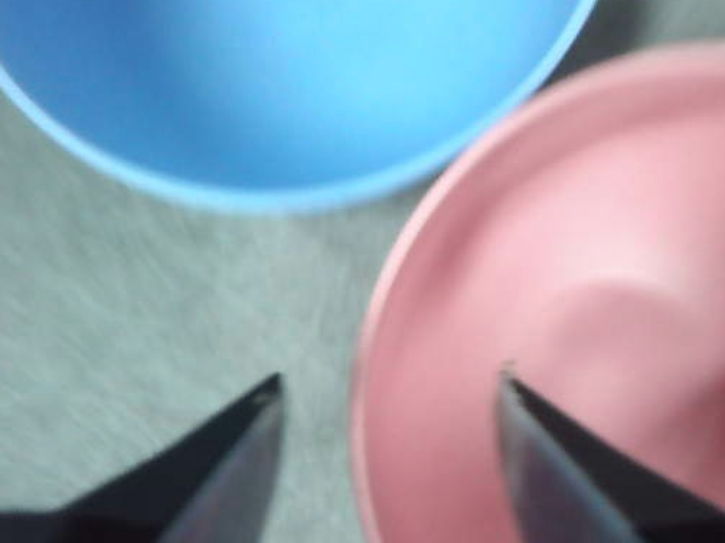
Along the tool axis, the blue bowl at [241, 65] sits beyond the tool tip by 0.089 meters.
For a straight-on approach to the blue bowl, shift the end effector 0.045 meters to the left and 0.058 meters up.
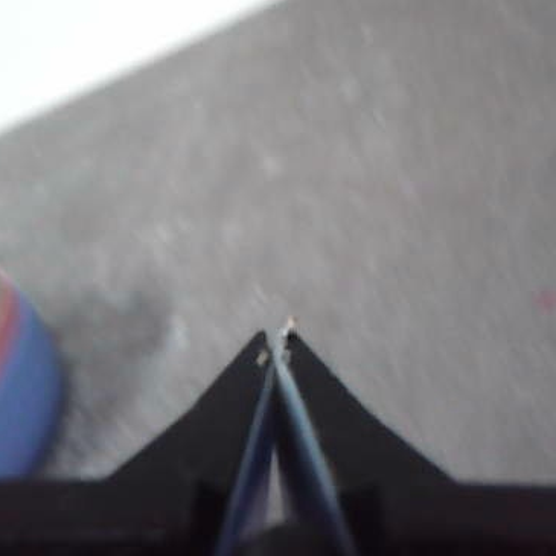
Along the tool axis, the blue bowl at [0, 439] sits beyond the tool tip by 0.153 meters.
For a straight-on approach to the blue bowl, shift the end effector 0.130 meters to the left and 0.146 meters down.
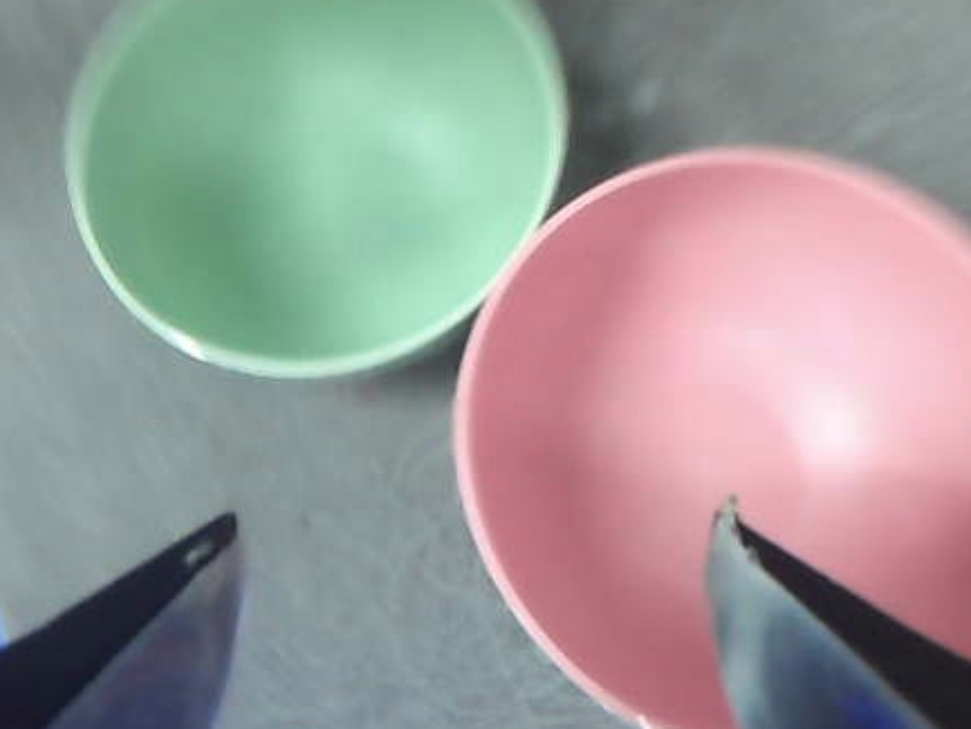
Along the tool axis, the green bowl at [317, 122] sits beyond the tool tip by 0.251 meters.
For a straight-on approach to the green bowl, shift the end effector 0.057 meters to the left and 0.016 meters up.
